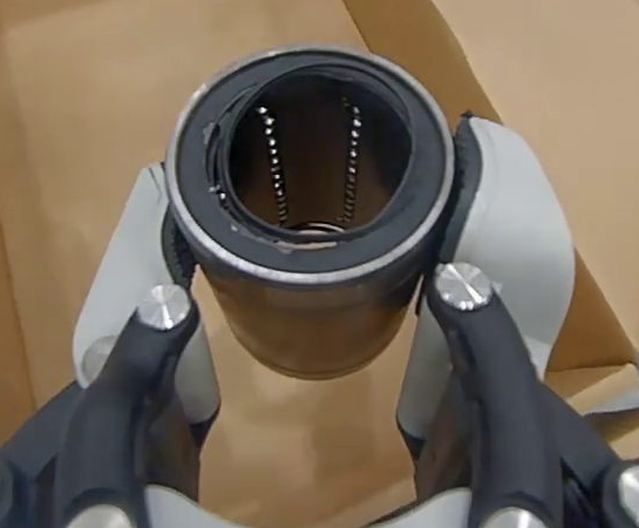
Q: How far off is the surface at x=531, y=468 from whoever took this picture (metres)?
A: 0.070 m
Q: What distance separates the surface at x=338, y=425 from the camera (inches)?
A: 9.7 in
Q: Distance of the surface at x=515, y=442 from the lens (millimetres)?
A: 72 mm
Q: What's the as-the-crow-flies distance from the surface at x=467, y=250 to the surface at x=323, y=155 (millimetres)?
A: 46 mm
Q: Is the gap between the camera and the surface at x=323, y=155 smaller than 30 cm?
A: yes
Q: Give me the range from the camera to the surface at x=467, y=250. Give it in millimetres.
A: 98 mm
